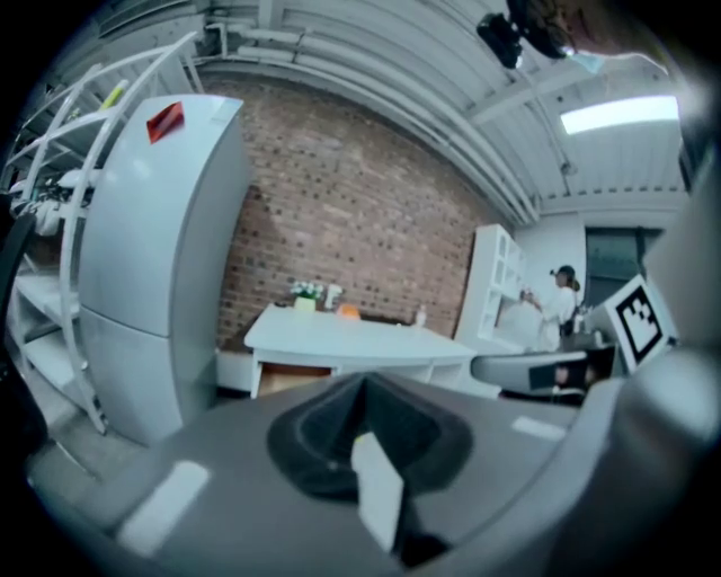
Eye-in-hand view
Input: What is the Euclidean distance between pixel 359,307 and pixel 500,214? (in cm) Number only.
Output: 242.7
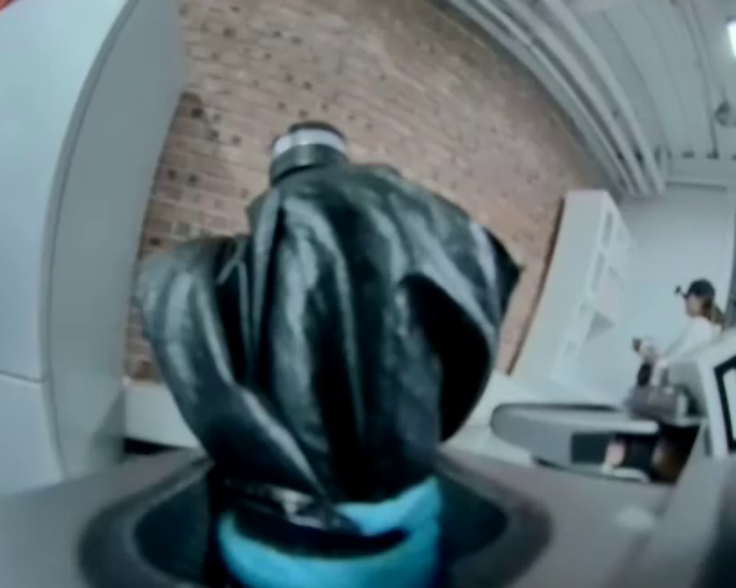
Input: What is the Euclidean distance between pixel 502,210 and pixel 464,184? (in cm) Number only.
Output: 30.1
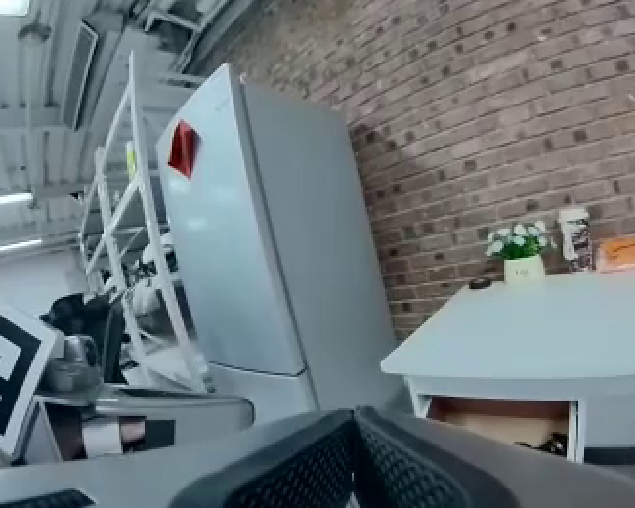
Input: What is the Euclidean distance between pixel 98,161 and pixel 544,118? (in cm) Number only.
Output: 230.1
